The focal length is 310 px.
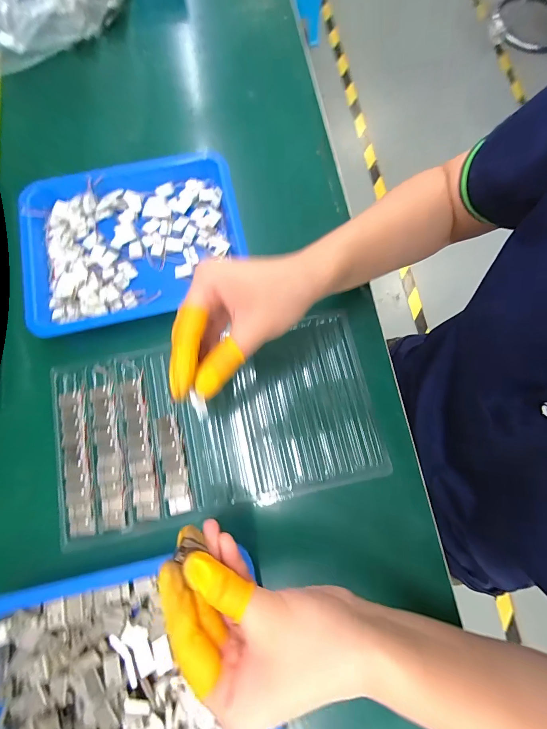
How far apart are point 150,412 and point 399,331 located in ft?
3.376

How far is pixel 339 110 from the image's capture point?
4.543 ft

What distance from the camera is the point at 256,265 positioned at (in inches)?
8.27

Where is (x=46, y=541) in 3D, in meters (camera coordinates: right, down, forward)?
(-0.197, 0.154, 0.268)

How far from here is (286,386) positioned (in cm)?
30.7

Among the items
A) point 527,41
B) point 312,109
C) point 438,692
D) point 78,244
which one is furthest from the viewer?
point 527,41

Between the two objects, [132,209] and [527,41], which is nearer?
[132,209]

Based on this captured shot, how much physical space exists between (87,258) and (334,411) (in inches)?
11.69

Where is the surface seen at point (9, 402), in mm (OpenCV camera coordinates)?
(-252, 36, 295)

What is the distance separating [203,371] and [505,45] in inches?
83.61

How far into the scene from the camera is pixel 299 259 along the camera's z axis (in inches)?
8.67

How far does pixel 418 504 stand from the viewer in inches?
11.17

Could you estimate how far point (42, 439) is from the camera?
11.99 inches

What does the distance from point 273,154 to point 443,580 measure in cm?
48.9

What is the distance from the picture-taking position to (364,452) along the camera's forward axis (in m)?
0.286

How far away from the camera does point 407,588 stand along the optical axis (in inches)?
10.65

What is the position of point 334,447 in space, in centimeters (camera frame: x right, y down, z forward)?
(5.7, 7.7, 28.9)

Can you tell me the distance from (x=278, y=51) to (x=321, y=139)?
15.0 cm

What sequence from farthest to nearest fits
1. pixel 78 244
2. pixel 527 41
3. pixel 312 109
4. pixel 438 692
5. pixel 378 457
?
pixel 527 41, pixel 312 109, pixel 78 244, pixel 378 457, pixel 438 692

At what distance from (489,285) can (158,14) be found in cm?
59.0

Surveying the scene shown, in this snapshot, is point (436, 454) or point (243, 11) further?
point (243, 11)

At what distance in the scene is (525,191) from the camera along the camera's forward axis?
0.716ft

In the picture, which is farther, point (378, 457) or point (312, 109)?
point (312, 109)
